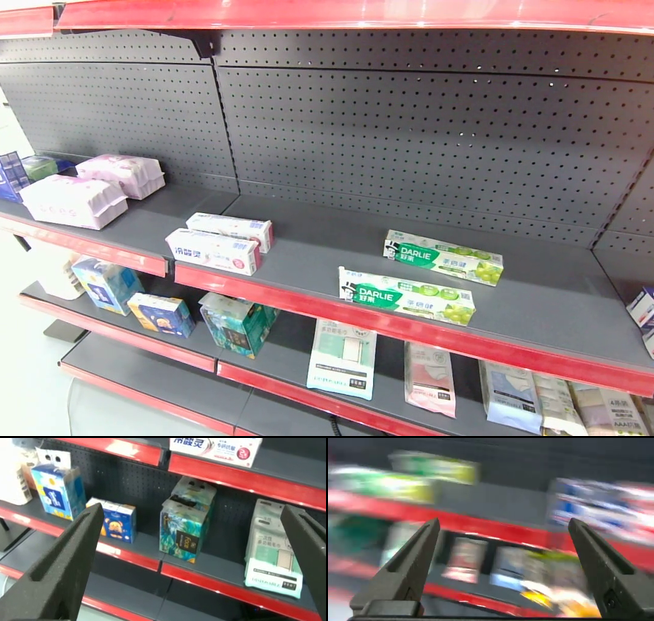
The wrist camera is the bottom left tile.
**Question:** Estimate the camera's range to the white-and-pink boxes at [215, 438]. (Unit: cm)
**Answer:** 47.6 cm

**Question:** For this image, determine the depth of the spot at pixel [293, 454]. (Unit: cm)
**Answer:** 55.3 cm

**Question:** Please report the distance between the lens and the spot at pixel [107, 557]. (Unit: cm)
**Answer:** 121.4 cm

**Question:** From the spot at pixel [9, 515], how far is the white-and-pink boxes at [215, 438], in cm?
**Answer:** 82.5 cm

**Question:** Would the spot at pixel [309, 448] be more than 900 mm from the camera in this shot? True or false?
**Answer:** false

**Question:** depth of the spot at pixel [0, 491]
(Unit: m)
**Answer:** 0.911 m

